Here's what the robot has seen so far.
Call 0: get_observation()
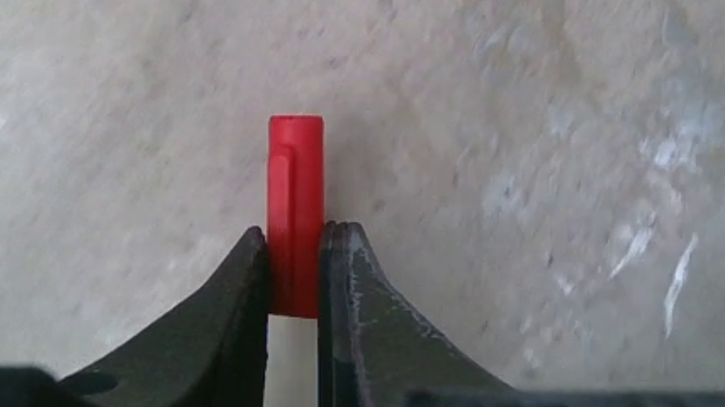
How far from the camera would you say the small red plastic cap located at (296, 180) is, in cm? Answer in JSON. {"value_cm": 13.8}
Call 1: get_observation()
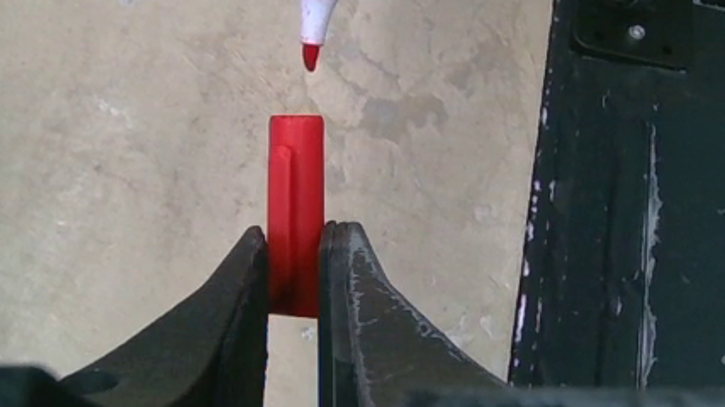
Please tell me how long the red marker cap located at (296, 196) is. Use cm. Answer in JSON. {"value_cm": 3.7}
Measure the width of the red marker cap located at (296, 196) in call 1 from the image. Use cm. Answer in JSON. {"value_cm": 1.0}
